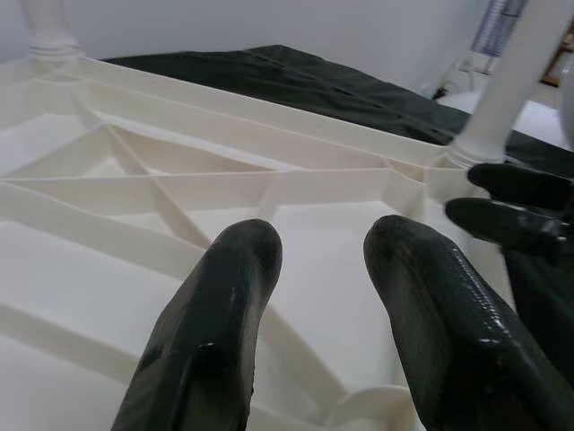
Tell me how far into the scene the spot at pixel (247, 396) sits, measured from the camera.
About 6.8 cm.
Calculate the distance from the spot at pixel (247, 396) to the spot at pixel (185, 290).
About 2.3 cm.
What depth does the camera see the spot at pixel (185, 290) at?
About 6.6 cm.
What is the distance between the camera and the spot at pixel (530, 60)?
About 28.7 cm.
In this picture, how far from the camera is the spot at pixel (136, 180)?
About 23.6 cm.
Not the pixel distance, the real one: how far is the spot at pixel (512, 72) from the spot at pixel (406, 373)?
About 31.1 cm.
